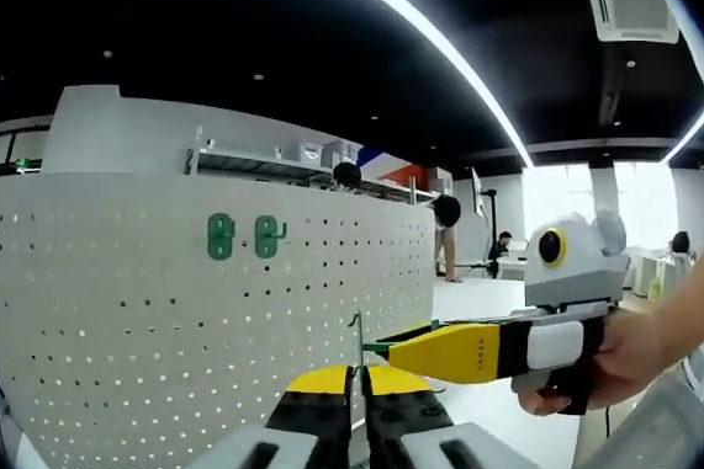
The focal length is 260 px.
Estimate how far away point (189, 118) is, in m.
2.12
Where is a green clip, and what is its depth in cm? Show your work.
Pixel: (266, 225)
Opposite edges: (271, 216), (271, 256)
Span in pixels = 256 - 216 = 40 px
Real span ~ 4.3 cm
Distance = focal length * real span / span in pixels = 260 * 4.3 / 40 = 27.9 cm
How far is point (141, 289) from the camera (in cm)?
17.2
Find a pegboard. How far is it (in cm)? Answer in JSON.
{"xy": [175, 357], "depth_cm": 19.0}
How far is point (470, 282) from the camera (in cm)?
172.3
